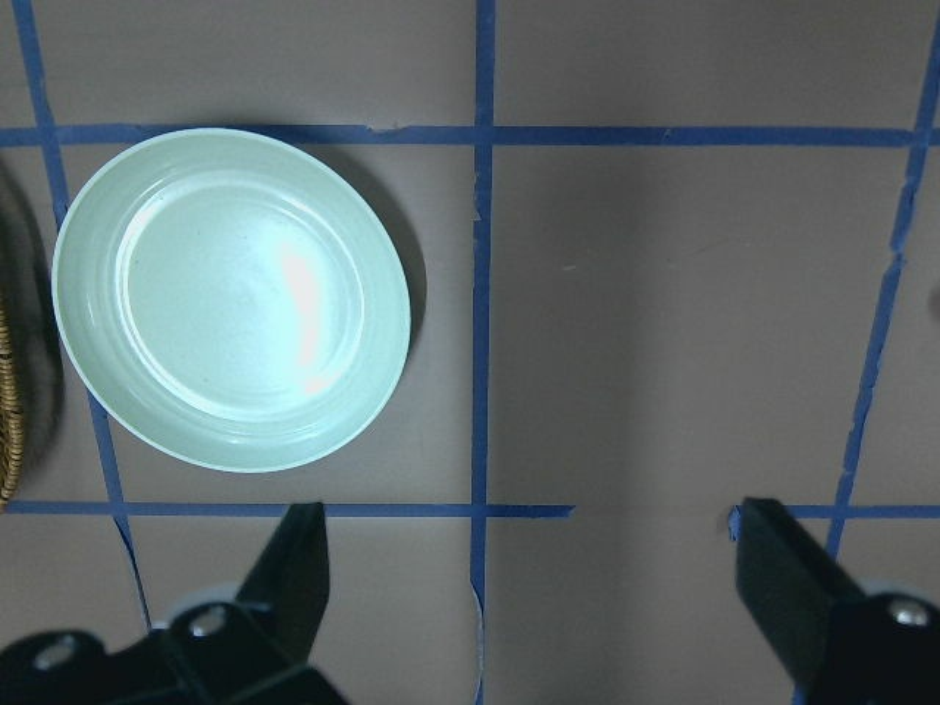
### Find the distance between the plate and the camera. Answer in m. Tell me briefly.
It's 0.40 metres away.

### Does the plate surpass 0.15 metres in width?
Yes.

